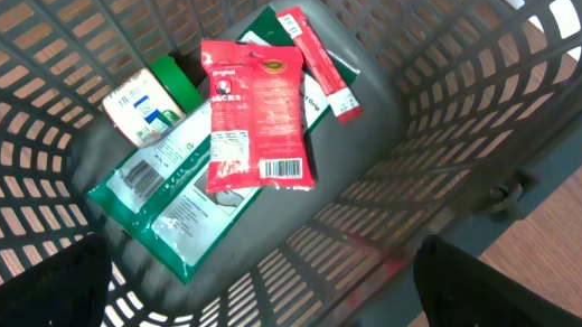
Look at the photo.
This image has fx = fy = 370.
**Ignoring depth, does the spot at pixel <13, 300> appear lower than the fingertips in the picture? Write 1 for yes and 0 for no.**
1.

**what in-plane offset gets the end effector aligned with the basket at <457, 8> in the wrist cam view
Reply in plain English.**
16 cm right and 3 cm up in the tool frame.

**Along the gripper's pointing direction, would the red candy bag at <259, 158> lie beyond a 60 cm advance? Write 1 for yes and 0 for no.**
0

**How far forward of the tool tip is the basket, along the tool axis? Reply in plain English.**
Approximately 24 cm.

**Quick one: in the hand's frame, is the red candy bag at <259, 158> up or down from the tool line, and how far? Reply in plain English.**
The TCP, moving up or down in gripper coordinates to center on the red candy bag at <259, 158>, needs to go 12 cm down.

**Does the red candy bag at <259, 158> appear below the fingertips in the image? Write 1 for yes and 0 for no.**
0.

